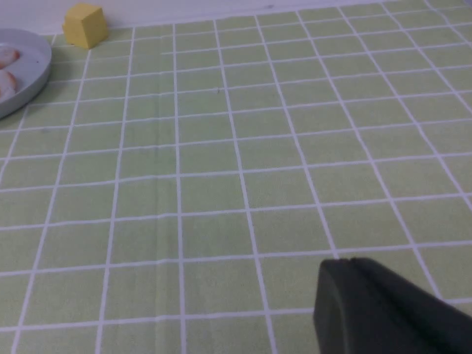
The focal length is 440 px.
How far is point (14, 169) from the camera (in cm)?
36.5
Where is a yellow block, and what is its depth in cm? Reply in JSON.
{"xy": [84, 26], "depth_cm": 48.7}
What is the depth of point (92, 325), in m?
0.257
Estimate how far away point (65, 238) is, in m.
0.306
